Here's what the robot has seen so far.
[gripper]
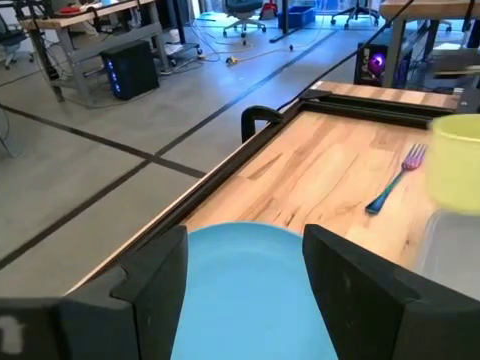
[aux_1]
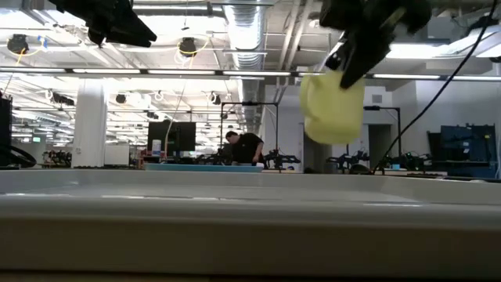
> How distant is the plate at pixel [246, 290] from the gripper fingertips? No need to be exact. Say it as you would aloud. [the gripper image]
thirty-two centimetres
